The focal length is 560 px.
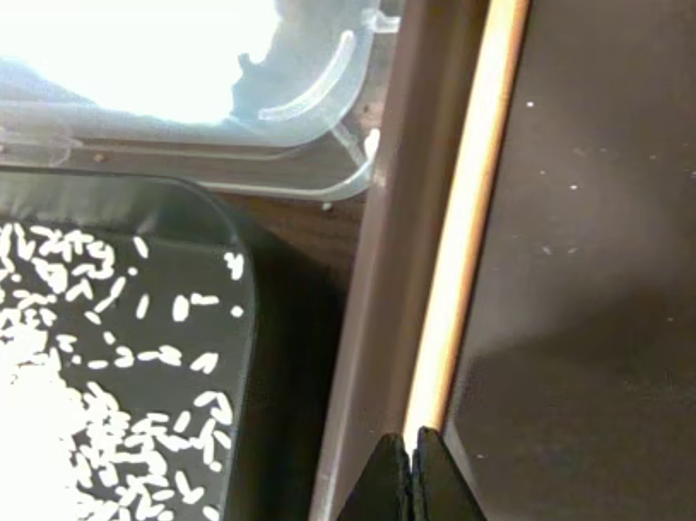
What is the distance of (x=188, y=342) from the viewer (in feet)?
0.496

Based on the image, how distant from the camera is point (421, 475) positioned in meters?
0.077

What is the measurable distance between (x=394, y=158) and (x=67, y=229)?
0.116 meters

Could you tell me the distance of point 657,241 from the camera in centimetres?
10.2

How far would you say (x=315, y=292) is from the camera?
12.1cm

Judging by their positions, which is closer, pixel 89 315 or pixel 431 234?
pixel 431 234

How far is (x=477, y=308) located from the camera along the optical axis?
11.6 cm

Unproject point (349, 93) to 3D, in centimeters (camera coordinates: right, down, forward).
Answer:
(0.1, -3.9, 13.0)

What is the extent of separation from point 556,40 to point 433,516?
9.9 cm

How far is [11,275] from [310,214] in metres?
0.112

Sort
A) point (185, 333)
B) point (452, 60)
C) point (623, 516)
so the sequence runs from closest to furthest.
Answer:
1. point (623, 516)
2. point (452, 60)
3. point (185, 333)

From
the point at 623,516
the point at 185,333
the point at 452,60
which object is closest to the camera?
the point at 623,516

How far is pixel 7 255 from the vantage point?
0.191 meters

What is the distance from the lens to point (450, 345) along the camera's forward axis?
11.5 centimetres

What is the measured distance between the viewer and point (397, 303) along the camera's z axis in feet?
0.379

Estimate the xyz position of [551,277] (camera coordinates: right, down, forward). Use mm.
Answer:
(42, 3, 110)

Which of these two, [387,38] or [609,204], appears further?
[387,38]

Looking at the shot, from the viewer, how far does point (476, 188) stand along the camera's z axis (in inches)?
4.59

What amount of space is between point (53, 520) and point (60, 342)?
51 millimetres

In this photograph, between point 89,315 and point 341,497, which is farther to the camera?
point 89,315

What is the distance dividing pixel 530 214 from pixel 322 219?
0.167 feet

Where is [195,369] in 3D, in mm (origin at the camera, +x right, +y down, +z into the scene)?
(-40, 29, 149)

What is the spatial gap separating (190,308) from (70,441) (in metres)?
0.057
